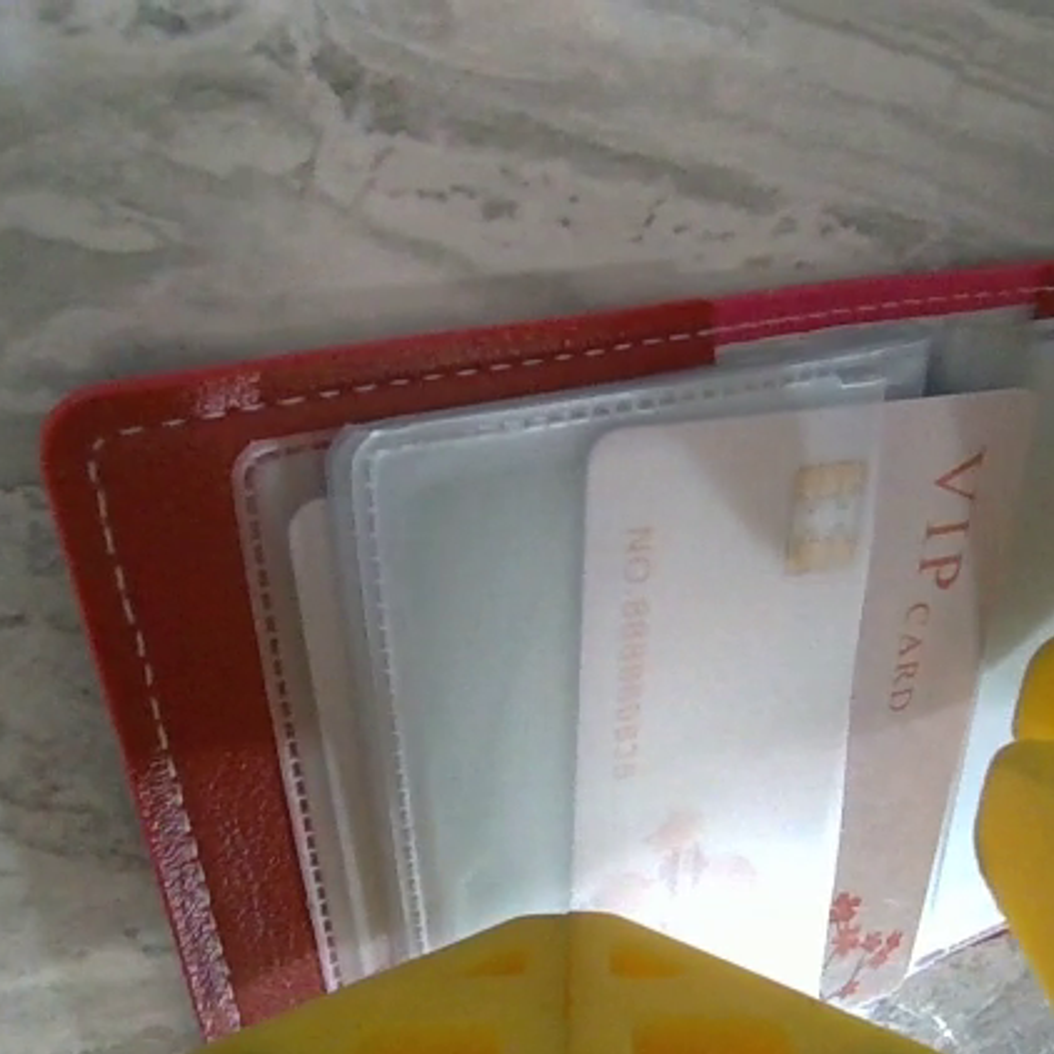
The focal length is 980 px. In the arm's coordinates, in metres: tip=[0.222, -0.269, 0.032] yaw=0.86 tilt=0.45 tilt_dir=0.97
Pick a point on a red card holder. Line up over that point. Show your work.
Red card holder: pixel (143, 450)
Where the gripper would land: (509, 886)
Offset right in the picture: about -0.029 m
Offset up in the picture: about 0.049 m
Picture right, in the arm's axes = (cos(yaw), sin(yaw)) = (cos(0.86), sin(0.86)) = (0.652, 0.758)
Picture up, in the arm's axes = (-sin(yaw), cos(yaw)) = (-0.758, 0.652)
Move = offset right * picture right + offset up * picture up = -0.029 * (0.652, 0.758) + 0.049 * (-0.758, 0.652) = (-0.056, 0.010) m
New position = tip + move = (0.222, -0.269) + (-0.056, 0.010) = (0.166, -0.259) m
Distance to move = sqrt((-0.056)^2 + 0.010^2) = 0.057 m
Lined up before the move (within 0.02 m)? 0.057 >= 0.02, so no
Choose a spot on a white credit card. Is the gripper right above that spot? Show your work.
White credit card: pixel (735, 530)
Where the gripper would land: (509, 886)
Offset right in the picture: about 0.024 m
Offset up in the picture: about 0.036 m
Picture right, in the arm's axes = (cos(yaw), sin(yaw)) = (cos(0.86), sin(0.86)) = (0.652, 0.758)
Picture up, in the arm's axes = (-sin(yaw), cos(yaw)) = (-0.758, 0.652)
Move = offset right * picture right + offset up * picture up = 0.024 * (0.652, 0.758) + 0.036 * (-0.758, 0.652) = (-0.012, 0.042) m
New position = tip + move = (0.222, -0.269) + (-0.012, 0.042) = (0.210, -0.227) m
Distance to move = sqrt((-0.012)^2 + 0.042^2) = 0.044 m
Lined up (within 0.02 m)? 0.044 >= 0.02, so no
